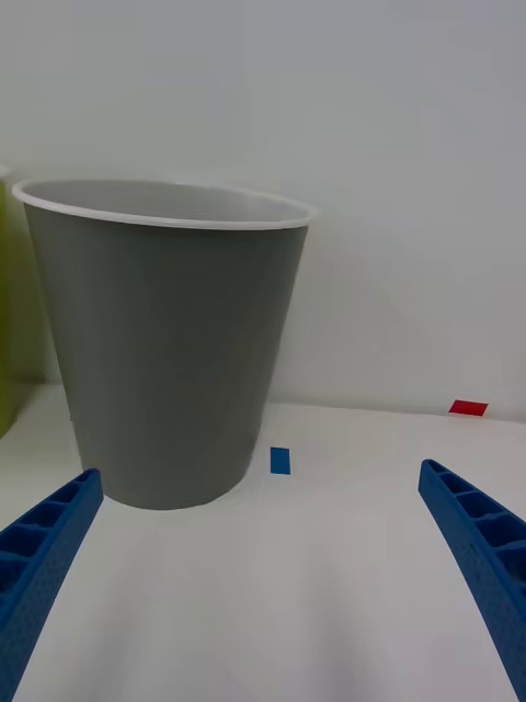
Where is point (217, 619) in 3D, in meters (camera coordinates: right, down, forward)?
(-0.028, 0.168, 0.268)

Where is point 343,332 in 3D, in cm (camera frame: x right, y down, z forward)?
(9.1, -2.1, 47.6)

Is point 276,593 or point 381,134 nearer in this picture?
point 276,593

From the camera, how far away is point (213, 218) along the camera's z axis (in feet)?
1.318

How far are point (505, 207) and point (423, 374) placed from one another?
19.5cm

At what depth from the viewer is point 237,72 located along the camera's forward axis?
35.4 cm

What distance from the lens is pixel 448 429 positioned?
49.6 centimetres

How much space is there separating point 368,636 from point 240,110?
409 millimetres

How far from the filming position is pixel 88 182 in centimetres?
35.7

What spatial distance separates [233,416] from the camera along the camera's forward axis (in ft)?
1.059

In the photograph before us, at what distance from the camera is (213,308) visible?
262 millimetres

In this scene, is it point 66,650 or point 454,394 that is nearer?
point 66,650

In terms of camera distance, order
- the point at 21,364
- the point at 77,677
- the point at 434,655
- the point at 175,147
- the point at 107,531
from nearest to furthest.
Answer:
the point at 77,677 → the point at 434,655 → the point at 107,531 → the point at 175,147 → the point at 21,364

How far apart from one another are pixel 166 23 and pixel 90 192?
14.5 cm

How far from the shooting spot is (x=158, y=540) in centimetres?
31.6

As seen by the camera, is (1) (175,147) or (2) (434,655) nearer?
(2) (434,655)

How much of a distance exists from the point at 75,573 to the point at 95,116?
357 mm

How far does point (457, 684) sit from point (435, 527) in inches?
4.81

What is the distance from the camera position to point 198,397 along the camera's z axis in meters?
0.295

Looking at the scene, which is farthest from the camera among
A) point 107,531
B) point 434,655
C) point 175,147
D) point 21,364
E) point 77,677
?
point 21,364

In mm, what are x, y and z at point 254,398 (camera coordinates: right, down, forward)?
(-5, 36, 334)

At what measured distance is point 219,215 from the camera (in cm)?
39.9

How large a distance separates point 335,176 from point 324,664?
1.238 ft
